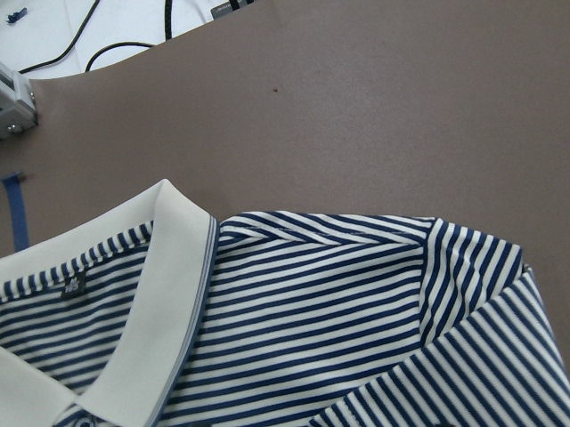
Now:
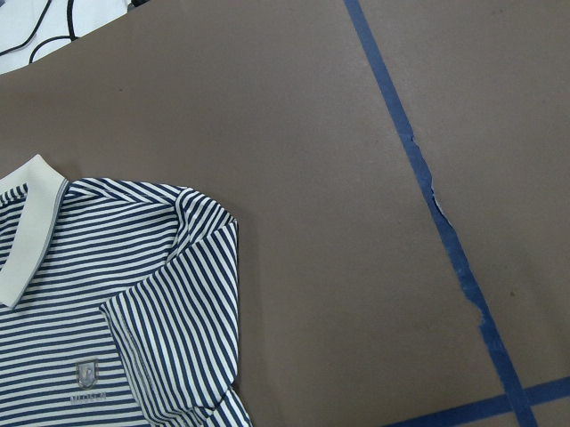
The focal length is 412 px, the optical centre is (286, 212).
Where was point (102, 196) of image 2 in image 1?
[278, 237]
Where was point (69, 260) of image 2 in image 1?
[233, 342]
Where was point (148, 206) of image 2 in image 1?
[370, 250]
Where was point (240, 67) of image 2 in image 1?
[460, 55]
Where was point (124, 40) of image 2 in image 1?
[269, 28]
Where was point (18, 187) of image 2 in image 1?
[131, 230]
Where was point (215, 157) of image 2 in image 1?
[455, 173]
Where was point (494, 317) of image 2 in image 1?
out of view
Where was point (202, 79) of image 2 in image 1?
[406, 72]
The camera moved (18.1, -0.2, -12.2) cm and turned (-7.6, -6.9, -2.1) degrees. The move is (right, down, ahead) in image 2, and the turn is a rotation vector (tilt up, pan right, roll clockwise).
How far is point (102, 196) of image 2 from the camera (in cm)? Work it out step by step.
In image 1: (278, 237)
Lens distortion: small
Without the rotation = (278, 237) rotated by (7.6, 6.9, 2.1) degrees = (328, 183)
Parallax in x = 328 - 102 = 226 px
Pixels from centre = 328 - 286 = 42 px
Depth = (focal length · move right - pixels from centre · move ahead) / parallax = (412 · 18.1 - 42 · (-12.2)) / 226 = (7457.2 - (-512.4)) / 226 = 7969.6 / 226 = 35.3 cm
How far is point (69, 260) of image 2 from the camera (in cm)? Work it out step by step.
In image 1: (233, 342)
Lens distortion: small
Without the rotation = (233, 342) rotated by (7.6, 6.9, 2.1) degrees = (280, 282)
Parallax in x = 280 - 69 = 211 px
Pixels from centre = 280 - 286 = -6 px
Depth = (focal length · move right - pixels from centre · move ahead) / parallax = (412 · 18.1 - (-6) · (-12.2)) / 211 = (7457.2 - 73.2) / 211 = 7384 / 211 = 35.0 cm
